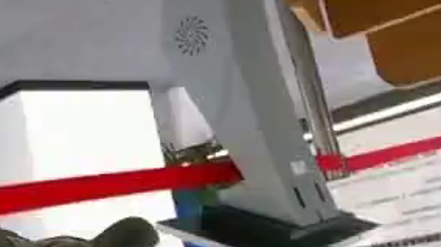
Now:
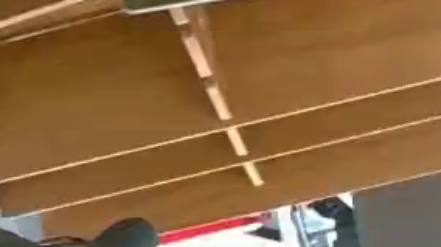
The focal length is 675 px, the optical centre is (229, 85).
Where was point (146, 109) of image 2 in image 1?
out of view
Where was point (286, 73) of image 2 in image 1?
out of view
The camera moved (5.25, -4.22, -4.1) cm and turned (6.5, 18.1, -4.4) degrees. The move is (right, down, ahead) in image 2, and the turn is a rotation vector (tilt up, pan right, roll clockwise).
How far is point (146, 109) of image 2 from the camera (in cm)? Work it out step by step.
Same point in image 1: out of view, so can't triangulate
Depth by eye ≈ 23.2 cm
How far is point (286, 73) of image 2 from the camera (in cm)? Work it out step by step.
Same point in image 1: out of view, so can't triangulate
Depth by eye ≈ 22.7 cm
